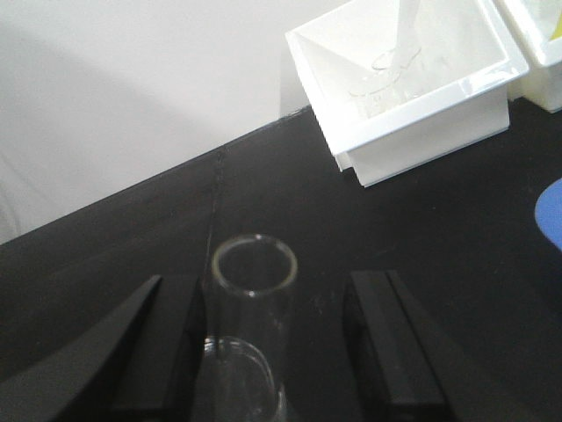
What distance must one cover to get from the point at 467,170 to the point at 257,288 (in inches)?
11.28

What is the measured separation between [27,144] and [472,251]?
0.613m

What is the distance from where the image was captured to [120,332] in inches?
3.34

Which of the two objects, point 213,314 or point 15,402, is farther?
point 213,314

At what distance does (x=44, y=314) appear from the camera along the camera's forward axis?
462 mm

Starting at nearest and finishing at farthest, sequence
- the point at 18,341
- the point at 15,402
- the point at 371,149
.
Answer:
the point at 15,402
the point at 371,149
the point at 18,341

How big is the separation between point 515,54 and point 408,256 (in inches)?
6.67

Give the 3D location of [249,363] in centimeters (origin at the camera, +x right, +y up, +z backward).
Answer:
(-0.4, -4.6, -11.7)

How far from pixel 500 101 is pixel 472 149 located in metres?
0.042

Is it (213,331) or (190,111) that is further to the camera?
(190,111)

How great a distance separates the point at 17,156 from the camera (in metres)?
0.650

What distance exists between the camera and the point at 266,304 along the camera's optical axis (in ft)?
0.332

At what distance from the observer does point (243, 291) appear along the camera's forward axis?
0.102 m

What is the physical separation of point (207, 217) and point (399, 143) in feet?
0.724

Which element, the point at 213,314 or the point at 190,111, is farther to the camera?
the point at 190,111

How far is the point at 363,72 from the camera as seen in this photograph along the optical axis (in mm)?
529

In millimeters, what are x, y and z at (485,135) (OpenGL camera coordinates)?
(183, 49, -360)

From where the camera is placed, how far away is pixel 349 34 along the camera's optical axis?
0.515 metres

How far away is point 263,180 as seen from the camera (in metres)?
0.485

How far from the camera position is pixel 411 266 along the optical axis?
0.285 metres

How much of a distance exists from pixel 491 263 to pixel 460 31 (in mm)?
208

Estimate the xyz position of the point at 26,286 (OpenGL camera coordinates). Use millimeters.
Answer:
(-294, -113, -541)

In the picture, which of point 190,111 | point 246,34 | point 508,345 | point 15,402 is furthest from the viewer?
point 190,111
